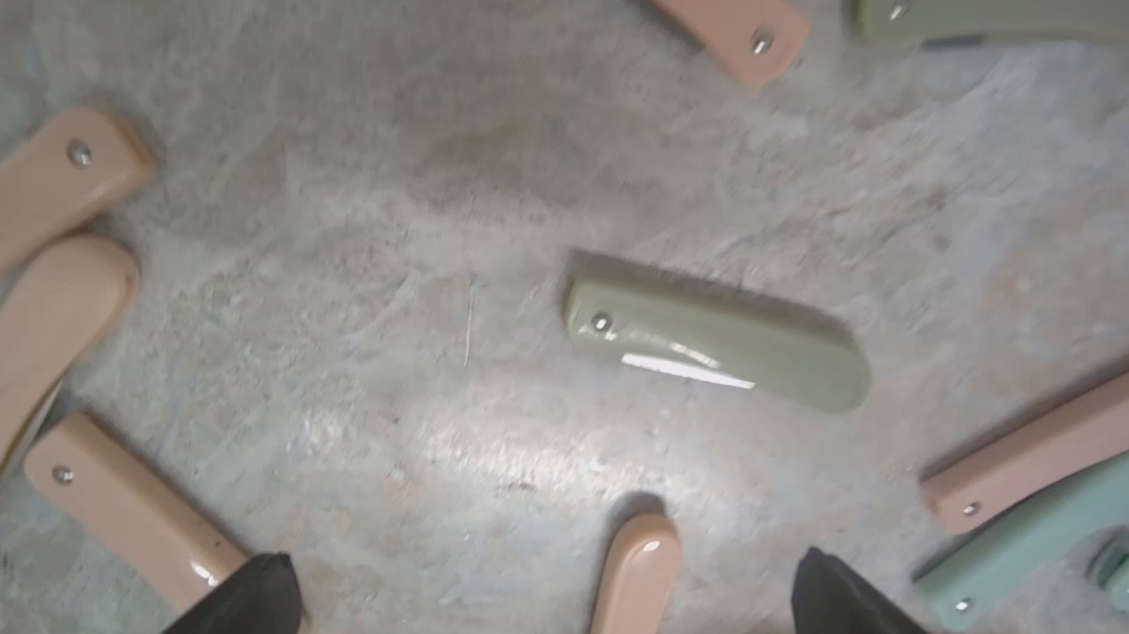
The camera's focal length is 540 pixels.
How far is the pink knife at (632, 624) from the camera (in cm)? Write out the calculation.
True size: about 2.2 cm
Edge pixels: (594, 613), (657, 631)
Size in the image = sqrt((657 - 594)^2 + (631 - 613)^2) = 66 px
Distance = focal length * true size / size in the image = 540 * 2.2 / 66 = 18.0 cm
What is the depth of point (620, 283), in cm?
15.4
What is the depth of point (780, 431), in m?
0.176
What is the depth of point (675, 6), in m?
0.136
